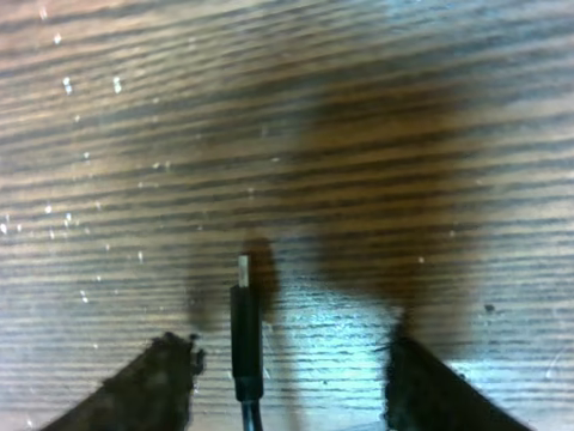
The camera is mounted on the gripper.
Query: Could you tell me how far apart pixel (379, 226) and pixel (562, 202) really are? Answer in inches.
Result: 1.5 inches
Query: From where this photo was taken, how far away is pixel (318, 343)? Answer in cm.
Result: 10.2 centimeters
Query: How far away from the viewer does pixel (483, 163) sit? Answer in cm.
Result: 7.9 centimeters
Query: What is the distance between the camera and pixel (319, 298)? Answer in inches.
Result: 3.8 inches
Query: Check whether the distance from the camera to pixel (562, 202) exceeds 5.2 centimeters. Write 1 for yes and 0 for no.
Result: 1
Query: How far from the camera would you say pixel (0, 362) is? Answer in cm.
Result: 12.9 centimeters
